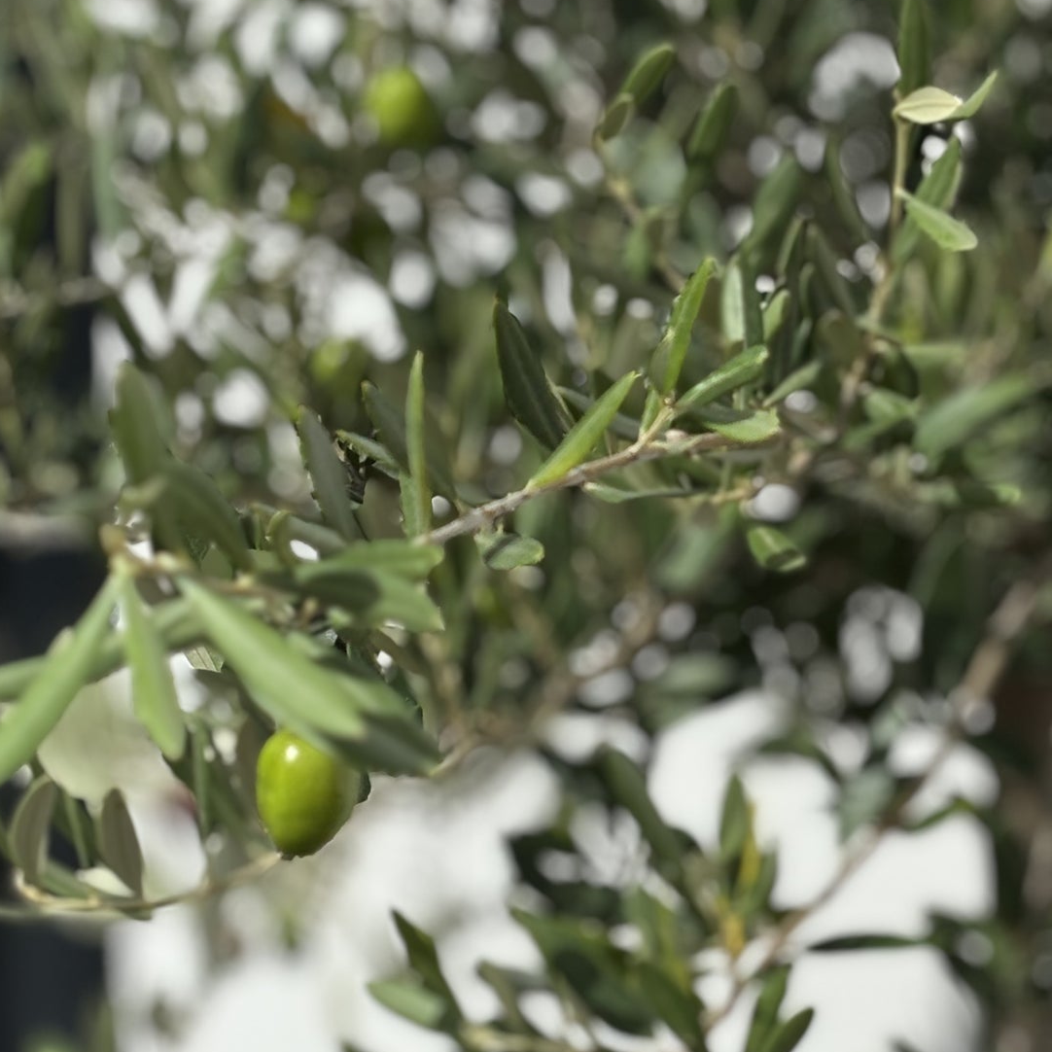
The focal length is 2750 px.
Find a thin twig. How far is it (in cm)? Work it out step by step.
Location: (596, 474)
Endpoints: (423, 535), (787, 434)
Size in the image = √((787 - 423)² + (535 - 434)²) = 378 px
Actual size ≈ 7.0 cm
Distance from the camera = focal length · actual size / size in the image = 2750 · 7.0 / 378 = 50.9 cm
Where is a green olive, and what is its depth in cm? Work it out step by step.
Location: (301, 793)
Endpoints: (285, 729), (317, 850)
Size in the image = √((317 - 285)² + (850 - 729)²) = 125 px
Actual size ≈ 2.3 cm
Distance from the camera = focal length · actual size / size in the image = 2750 · 2.3 / 125 = 50.6 cm
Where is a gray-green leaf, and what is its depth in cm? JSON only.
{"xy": [34, 707], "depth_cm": 43.3}
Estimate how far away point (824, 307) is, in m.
0.62
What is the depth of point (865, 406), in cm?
63.3
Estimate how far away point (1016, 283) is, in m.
0.74
